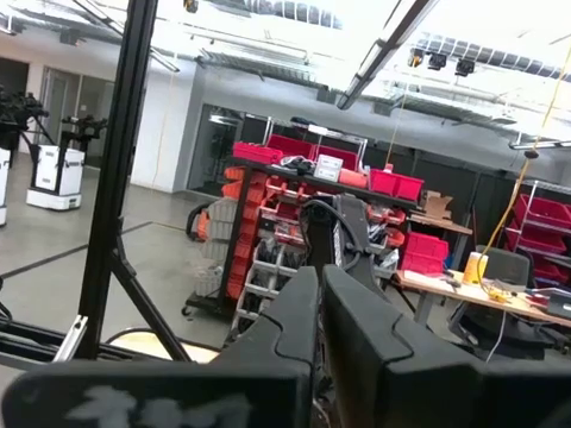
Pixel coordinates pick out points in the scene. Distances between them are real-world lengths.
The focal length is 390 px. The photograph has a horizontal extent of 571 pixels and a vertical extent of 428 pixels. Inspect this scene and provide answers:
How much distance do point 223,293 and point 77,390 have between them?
2.758m

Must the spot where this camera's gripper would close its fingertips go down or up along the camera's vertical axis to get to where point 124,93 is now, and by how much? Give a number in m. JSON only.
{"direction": "up", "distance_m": 0.212}

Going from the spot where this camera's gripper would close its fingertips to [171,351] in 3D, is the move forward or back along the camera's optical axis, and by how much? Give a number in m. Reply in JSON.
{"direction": "forward", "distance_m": 0.550}

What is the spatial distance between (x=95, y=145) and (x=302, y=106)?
273.8 cm

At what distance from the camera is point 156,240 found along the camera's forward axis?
4.201 metres

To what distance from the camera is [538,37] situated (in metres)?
3.626

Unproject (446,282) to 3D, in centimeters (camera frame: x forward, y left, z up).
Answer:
(235.3, -98.2, -41.8)

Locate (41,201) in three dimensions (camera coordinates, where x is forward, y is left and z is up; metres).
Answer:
(4.460, 2.883, 0.147)

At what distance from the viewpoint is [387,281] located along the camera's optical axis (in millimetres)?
2271

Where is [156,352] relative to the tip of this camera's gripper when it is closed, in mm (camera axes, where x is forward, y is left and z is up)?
(640, 263, -254)

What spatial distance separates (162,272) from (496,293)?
101.17 inches

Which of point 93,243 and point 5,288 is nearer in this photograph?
point 93,243

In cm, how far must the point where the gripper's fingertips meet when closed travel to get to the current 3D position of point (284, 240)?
224.7

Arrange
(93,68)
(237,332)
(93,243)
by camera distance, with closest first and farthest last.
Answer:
(93,243) < (237,332) < (93,68)

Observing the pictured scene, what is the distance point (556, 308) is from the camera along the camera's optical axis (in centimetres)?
215.0

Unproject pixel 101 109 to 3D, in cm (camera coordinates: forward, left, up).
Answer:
(467.2, 225.9, 127.7)

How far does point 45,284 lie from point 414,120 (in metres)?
4.415

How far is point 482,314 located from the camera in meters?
2.668

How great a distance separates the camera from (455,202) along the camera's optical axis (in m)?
4.672

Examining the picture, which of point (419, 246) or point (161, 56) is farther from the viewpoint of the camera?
point (161, 56)

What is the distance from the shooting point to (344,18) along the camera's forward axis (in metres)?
3.703

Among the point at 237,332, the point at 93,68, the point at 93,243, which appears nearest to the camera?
the point at 93,243

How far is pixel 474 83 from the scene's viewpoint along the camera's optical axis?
4495 mm

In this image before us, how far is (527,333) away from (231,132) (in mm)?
4016

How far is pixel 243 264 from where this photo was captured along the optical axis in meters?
2.632

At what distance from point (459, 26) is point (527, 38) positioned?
2.117 ft

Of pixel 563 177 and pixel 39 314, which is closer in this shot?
pixel 39 314
